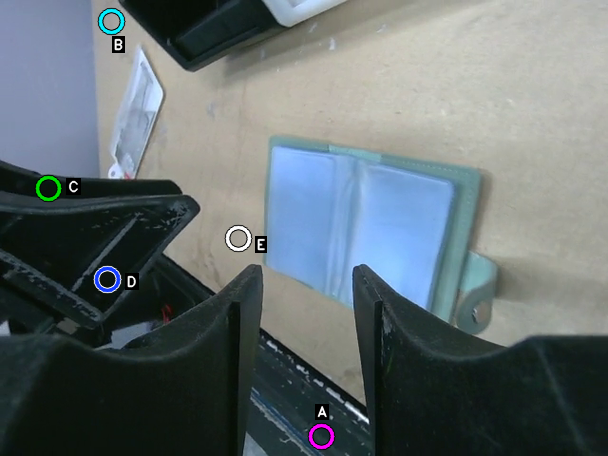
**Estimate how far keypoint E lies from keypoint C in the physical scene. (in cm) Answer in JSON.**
{"value_cm": 15.6}

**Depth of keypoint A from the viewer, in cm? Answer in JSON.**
{"value_cm": 28.9}

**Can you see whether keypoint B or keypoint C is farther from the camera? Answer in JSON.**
{"value": "keypoint B"}

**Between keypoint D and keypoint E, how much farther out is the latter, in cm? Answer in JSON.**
{"value_cm": 13.8}

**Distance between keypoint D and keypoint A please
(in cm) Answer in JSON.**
{"value_cm": 19.9}

